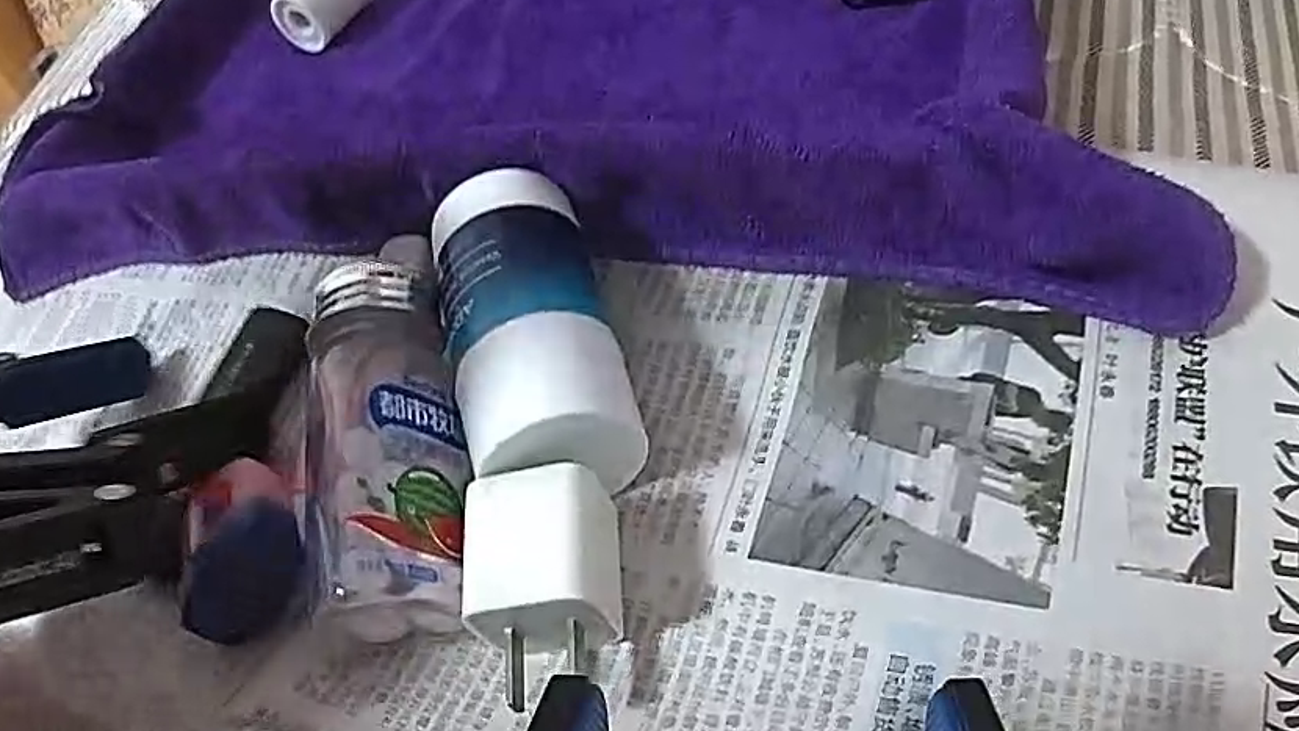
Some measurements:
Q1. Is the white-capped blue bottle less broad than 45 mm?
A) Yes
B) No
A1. A

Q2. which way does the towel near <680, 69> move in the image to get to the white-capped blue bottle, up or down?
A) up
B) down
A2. B

